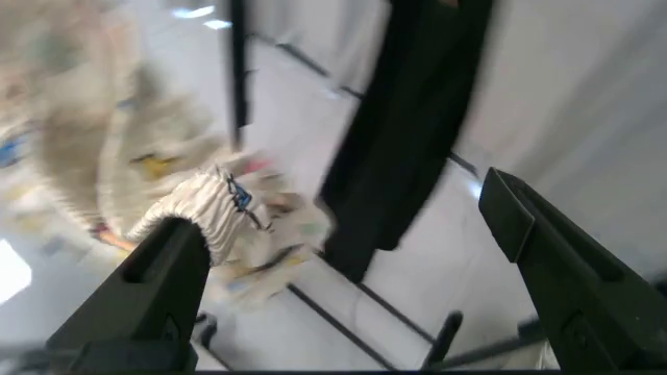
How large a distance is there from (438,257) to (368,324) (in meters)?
0.354

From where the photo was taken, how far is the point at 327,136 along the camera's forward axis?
4.627 feet

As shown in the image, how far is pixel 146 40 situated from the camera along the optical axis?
1530 millimetres

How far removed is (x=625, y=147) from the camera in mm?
1018

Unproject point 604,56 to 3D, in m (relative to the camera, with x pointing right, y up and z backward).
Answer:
(0.756, 0.359, -0.917)

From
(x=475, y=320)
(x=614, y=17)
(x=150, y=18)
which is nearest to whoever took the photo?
(x=614, y=17)

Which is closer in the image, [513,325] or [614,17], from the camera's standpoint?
[614,17]

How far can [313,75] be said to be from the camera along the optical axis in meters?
1.602

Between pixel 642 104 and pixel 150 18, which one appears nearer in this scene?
pixel 642 104

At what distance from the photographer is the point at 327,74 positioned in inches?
61.67

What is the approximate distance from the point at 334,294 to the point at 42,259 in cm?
83.8

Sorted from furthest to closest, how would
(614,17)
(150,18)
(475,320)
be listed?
(150,18)
(475,320)
(614,17)

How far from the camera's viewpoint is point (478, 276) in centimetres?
116.6

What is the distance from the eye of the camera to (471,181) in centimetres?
139.1

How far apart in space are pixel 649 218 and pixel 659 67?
1.755ft

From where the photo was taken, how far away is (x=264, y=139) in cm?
134.3

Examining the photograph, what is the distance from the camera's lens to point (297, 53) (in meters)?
1.634

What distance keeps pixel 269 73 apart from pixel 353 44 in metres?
0.418

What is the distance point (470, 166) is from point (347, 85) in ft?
2.128

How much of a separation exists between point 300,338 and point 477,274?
2.127 feet

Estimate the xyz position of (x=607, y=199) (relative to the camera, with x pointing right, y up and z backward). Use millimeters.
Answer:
(968, -44, -1166)

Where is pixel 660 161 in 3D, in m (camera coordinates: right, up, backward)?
(0.991, 0.075, -1.000)

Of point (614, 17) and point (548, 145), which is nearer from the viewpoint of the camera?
point (614, 17)
